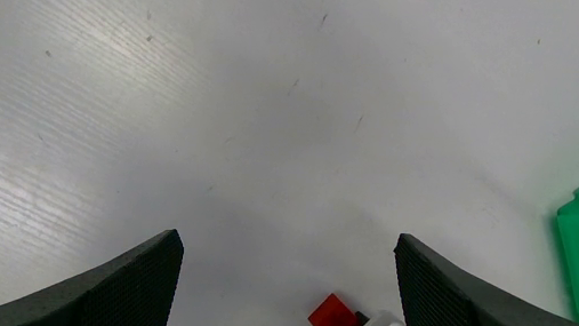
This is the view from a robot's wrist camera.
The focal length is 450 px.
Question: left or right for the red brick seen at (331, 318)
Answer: right

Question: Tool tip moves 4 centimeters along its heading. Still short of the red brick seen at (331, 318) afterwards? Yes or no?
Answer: Yes.

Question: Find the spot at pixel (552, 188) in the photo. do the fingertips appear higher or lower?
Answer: Lower.

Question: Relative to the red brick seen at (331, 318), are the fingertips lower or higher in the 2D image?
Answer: Higher.

